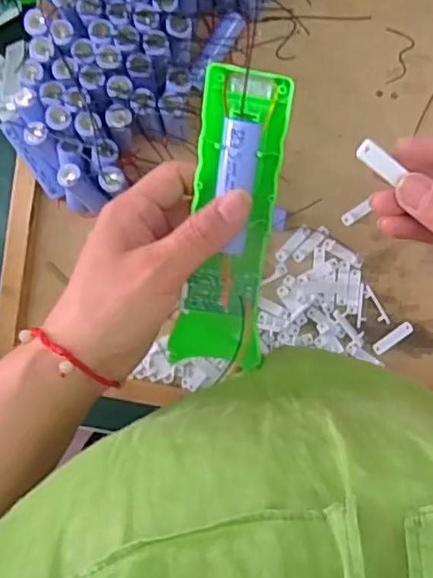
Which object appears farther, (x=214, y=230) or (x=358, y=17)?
(x=358, y=17)

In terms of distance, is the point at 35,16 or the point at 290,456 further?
the point at 35,16

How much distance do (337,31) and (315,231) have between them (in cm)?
16.6

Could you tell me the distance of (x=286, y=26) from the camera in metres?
0.499

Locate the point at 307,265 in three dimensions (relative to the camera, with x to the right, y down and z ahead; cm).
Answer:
(8.0, -1.9, 49.5)

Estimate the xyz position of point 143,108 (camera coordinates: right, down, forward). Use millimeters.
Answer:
(-49, -129, 449)

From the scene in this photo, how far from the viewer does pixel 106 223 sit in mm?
303

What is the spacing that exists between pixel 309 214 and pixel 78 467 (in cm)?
31.1

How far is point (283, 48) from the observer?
1.647ft

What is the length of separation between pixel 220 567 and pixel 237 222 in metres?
0.161

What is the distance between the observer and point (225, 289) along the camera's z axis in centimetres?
32.4

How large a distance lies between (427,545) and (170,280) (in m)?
0.163

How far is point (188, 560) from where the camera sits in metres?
0.194

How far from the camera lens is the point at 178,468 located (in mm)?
228

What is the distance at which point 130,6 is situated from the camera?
453mm

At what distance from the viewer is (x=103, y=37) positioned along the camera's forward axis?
0.457 m

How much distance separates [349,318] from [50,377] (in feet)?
0.924

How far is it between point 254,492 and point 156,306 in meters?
0.110

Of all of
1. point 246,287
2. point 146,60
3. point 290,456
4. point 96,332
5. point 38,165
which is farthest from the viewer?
point 38,165

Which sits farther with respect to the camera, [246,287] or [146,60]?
[146,60]

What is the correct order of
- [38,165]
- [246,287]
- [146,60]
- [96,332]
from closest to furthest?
[96,332]
[246,287]
[146,60]
[38,165]

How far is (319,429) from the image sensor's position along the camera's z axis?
25.3 centimetres

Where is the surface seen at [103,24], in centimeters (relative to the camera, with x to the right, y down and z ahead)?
(-7.8, -19.0, 45.8)
